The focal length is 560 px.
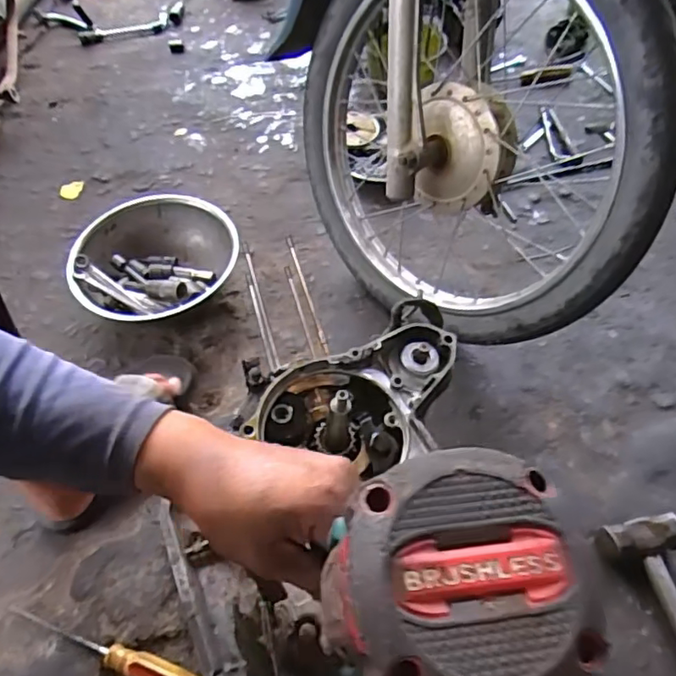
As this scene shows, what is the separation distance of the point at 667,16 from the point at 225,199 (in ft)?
2.58

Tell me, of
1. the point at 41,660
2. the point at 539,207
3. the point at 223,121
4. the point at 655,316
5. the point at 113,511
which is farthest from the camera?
the point at 223,121

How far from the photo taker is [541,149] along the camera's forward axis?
116.2 cm

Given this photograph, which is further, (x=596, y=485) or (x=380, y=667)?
(x=596, y=485)

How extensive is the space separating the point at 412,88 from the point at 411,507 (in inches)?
24.74

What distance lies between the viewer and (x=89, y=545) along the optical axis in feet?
2.34

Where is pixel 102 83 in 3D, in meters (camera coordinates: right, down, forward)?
(-0.555, -0.599, 1.322)

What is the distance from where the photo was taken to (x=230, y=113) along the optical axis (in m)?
1.25

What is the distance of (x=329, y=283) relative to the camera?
0.97 m

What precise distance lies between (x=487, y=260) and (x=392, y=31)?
0.46 meters

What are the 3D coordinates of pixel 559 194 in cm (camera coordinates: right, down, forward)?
(42.9, -27.8, 108.8)

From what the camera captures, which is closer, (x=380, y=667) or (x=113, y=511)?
(x=380, y=667)

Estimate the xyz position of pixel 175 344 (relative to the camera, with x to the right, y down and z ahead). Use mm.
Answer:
(-265, 10, 920)

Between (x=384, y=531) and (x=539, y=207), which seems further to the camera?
(x=539, y=207)

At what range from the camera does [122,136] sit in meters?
1.23

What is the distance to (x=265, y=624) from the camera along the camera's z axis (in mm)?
651

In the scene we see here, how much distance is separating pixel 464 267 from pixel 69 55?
1152 mm

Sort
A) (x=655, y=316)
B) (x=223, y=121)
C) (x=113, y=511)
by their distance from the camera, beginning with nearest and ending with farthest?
(x=113, y=511) < (x=655, y=316) < (x=223, y=121)

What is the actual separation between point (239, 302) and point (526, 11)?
102.3 cm

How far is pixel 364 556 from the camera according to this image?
131 millimetres

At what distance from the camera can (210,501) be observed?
0.30 meters

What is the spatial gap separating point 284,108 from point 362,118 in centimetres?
20.7

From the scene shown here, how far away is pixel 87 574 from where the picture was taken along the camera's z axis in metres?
0.69
